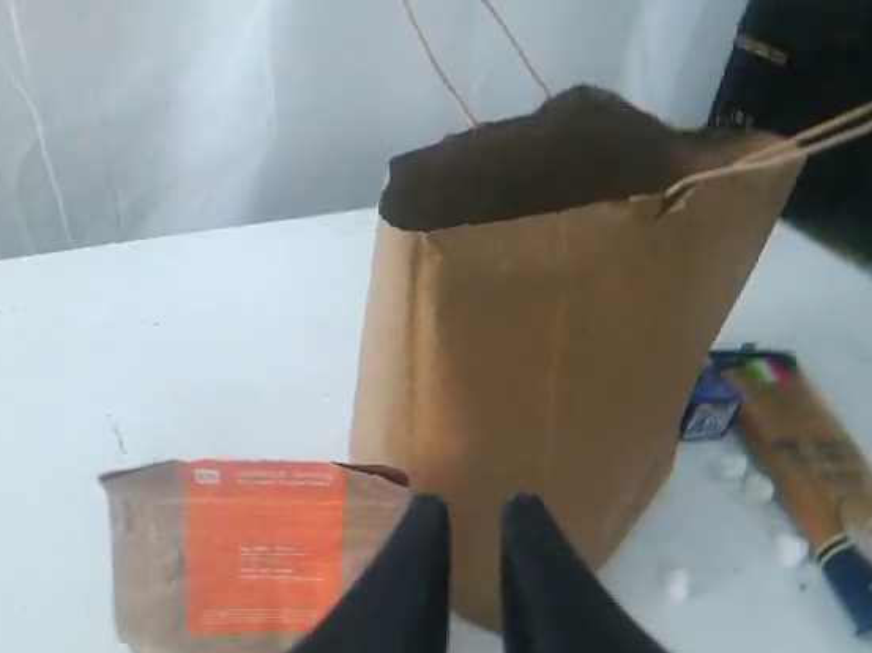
Does dragging the brown pouch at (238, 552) rightward take it away from the middle of the image?
no

If the arm reached for the image centre instead of the brown pouch, which way would it be off from the brown pouch, left or right?
right

Placing a thin print of this photo face down on a lightbox and looking down through the paper, which side would the bag at (568, 248) appear on: right or left?
left

